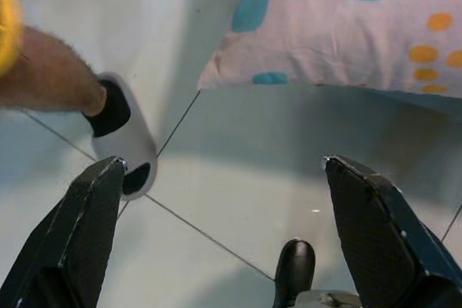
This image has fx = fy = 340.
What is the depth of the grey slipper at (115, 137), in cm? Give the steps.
True span: about 12.9 cm
Edge pixels: (93, 147), (146, 124)
Span in the image = sqrt((146 - 93)^2 + (147 - 124)^2) = 58 px
Depth = focal length * true span / span in the image = 340 * 12.9 / 58 = 75.6 cm
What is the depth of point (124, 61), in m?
0.844
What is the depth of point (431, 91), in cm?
30.2
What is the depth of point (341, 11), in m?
0.272
